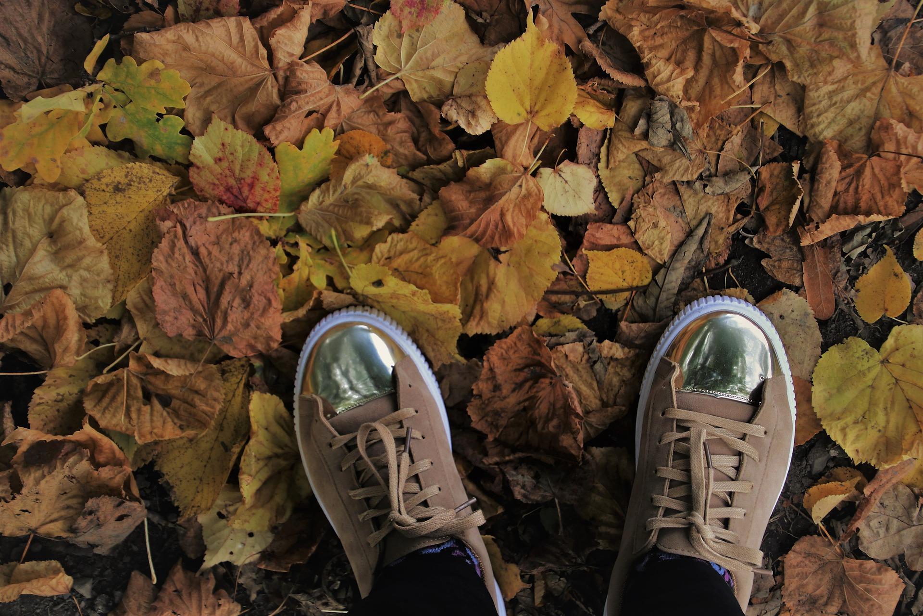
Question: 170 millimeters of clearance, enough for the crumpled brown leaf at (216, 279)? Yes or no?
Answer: Yes

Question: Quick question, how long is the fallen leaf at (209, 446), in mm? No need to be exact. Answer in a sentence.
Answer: Measured along its longest side, the fallen leaf at (209, 446) is about 113 millimeters.

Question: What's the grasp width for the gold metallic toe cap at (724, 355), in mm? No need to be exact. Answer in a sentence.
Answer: The gold metallic toe cap at (724, 355) has a width of 76 millimeters.

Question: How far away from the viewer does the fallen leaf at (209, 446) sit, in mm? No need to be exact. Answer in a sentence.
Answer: Along the camera's viewing axis, the fallen leaf at (209, 446) is 445 millimeters out.

